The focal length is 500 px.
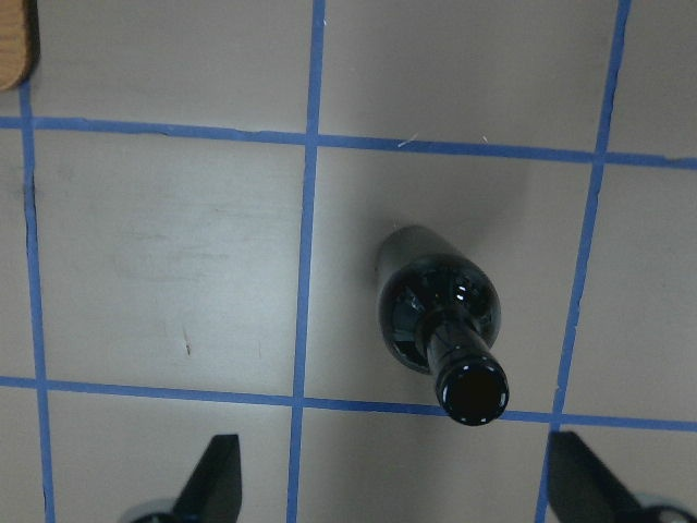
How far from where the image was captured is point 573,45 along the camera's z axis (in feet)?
1.316

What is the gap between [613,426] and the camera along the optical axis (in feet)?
1.535

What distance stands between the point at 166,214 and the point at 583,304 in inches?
14.68

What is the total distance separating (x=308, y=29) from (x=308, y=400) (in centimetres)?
32.1

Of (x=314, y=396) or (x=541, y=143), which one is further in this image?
(x=314, y=396)

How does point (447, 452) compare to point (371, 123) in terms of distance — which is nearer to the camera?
point (371, 123)

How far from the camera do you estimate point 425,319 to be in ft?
0.853

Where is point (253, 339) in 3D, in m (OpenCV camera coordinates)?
(-0.091, 0.072, 0.456)

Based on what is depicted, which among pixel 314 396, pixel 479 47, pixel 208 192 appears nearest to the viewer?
pixel 479 47

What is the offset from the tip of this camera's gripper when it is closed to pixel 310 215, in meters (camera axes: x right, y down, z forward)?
(-0.048, -0.097, 0.272)

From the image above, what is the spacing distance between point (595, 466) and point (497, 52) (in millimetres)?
359

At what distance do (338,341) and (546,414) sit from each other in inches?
8.06

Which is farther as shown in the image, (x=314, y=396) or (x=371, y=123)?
(x=314, y=396)

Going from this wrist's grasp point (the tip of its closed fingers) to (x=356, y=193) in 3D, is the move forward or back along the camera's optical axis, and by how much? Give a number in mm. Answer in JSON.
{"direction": "forward", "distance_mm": 267}

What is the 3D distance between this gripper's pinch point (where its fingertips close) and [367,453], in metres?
0.341

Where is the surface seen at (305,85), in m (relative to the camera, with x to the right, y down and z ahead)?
(-0.039, -0.143, 0.411)

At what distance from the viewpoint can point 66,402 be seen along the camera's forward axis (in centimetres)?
47.2

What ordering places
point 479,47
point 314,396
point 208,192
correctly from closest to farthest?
point 479,47, point 208,192, point 314,396

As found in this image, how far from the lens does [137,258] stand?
44.3cm

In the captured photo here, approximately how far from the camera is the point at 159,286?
0.448m

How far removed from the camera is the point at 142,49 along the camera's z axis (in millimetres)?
407

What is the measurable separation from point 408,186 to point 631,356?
254 mm

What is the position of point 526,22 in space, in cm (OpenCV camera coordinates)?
(13.7, -18.9, 39.8)

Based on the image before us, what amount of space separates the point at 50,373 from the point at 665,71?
1.953 ft

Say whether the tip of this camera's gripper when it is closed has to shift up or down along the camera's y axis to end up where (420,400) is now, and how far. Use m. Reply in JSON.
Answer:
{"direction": "down", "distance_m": 0.071}

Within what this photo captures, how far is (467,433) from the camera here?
0.472 m

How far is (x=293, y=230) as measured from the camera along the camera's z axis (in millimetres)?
436
